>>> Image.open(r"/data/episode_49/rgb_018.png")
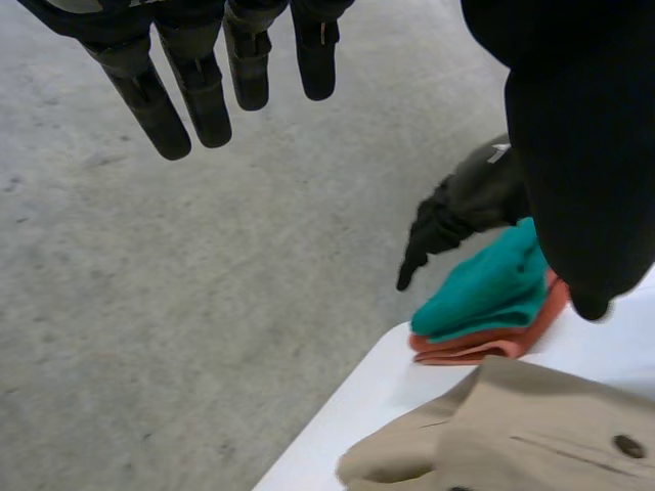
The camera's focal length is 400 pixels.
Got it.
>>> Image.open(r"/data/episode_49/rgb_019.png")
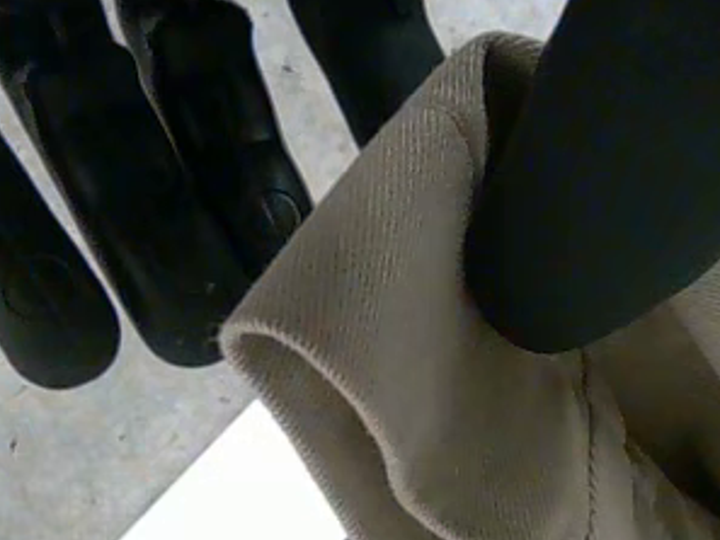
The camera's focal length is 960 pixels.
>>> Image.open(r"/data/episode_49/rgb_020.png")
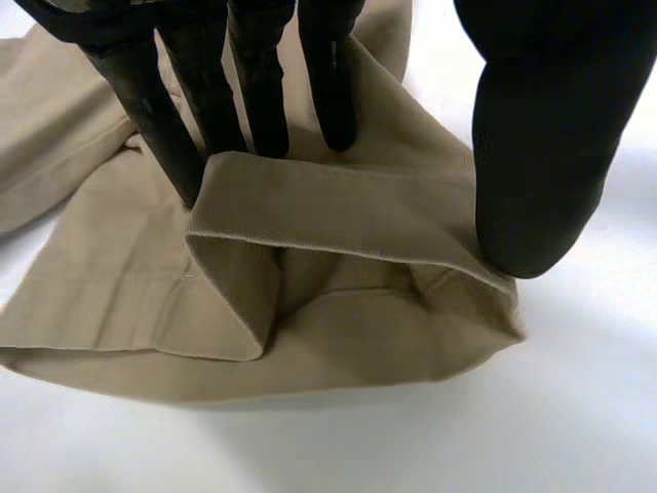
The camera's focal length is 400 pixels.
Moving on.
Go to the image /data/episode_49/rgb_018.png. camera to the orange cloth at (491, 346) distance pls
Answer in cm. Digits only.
49.2
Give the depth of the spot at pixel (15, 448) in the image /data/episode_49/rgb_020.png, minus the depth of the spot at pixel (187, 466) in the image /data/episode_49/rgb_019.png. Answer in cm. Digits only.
-47.0
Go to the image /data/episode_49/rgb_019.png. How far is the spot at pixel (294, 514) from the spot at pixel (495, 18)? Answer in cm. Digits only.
41.4
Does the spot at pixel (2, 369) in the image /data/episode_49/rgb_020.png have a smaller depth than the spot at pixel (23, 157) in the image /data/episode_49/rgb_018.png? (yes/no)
yes
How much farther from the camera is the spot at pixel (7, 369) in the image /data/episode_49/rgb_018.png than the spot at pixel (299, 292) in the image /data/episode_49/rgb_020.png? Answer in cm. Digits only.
30.6
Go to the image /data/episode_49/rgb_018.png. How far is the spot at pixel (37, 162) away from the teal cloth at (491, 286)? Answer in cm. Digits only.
66.3
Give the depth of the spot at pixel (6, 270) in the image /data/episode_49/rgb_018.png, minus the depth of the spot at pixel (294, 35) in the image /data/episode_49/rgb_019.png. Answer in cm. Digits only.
-14.1
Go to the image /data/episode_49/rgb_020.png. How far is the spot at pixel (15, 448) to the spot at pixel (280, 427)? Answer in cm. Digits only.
12.2
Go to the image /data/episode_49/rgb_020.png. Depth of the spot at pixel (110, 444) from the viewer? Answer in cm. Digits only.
17.7
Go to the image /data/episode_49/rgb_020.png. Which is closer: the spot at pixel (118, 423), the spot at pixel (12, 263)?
spot at pixel (118, 423)
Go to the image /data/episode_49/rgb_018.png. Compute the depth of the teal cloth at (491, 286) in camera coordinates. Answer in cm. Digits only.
46.6
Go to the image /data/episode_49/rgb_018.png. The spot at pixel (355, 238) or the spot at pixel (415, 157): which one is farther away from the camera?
spot at pixel (415, 157)
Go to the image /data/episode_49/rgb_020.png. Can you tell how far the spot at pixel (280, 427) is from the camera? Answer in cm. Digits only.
17.1
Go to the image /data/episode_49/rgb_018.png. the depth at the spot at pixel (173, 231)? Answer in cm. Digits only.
68.7
